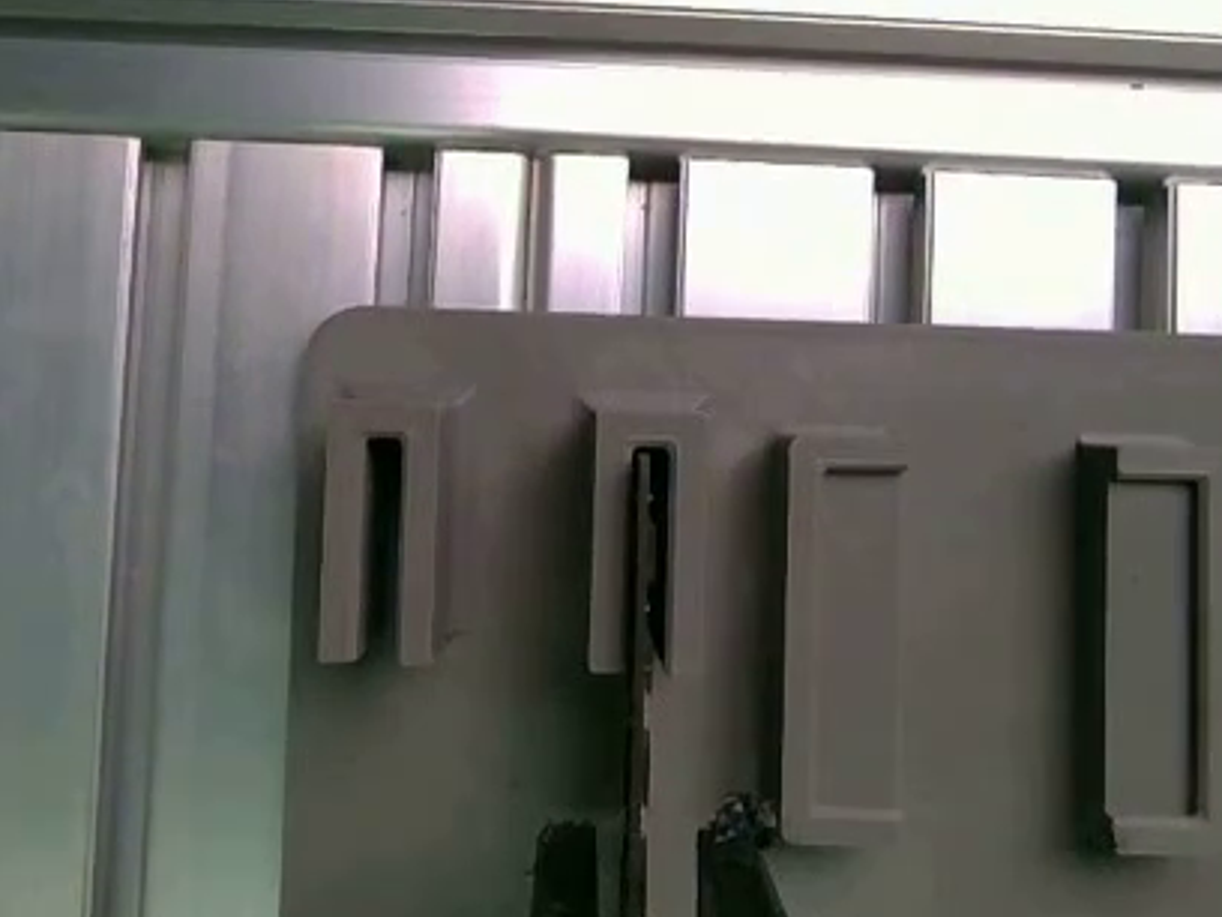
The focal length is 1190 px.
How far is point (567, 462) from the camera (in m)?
0.183
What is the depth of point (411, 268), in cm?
19.1
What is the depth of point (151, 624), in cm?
18.6
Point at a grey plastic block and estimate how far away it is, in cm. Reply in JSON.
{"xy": [843, 471], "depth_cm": 17.3}
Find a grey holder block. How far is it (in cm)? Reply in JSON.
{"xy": [1157, 495], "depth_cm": 17.4}
